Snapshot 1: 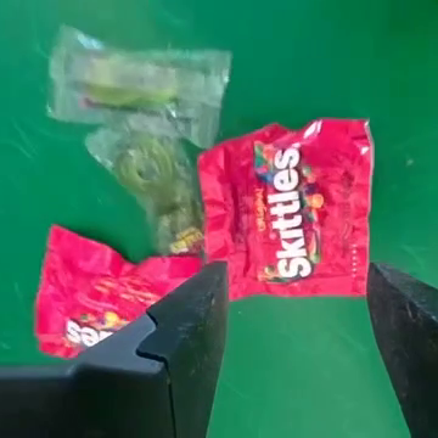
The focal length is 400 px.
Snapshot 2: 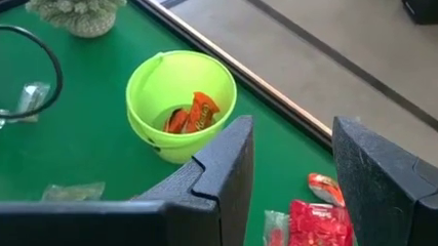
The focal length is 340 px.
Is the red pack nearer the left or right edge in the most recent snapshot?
right
